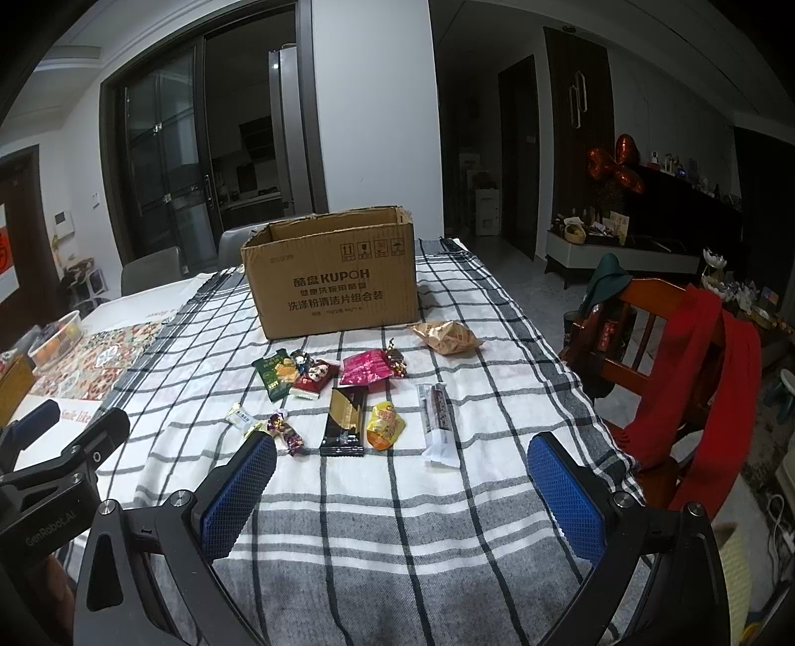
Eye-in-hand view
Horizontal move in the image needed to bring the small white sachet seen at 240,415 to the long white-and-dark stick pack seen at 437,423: right.
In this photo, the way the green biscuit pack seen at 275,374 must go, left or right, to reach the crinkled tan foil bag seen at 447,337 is right.
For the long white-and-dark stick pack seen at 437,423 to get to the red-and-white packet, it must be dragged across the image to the left.
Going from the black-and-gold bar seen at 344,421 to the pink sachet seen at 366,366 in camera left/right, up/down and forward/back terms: 1.7 centimetres right, 4.9 centimetres up and 4.9 centimetres forward.
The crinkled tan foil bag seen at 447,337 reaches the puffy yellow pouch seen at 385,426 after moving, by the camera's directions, 6.8 centimetres left, 8.3 centimetres down and 7.8 centimetres back.
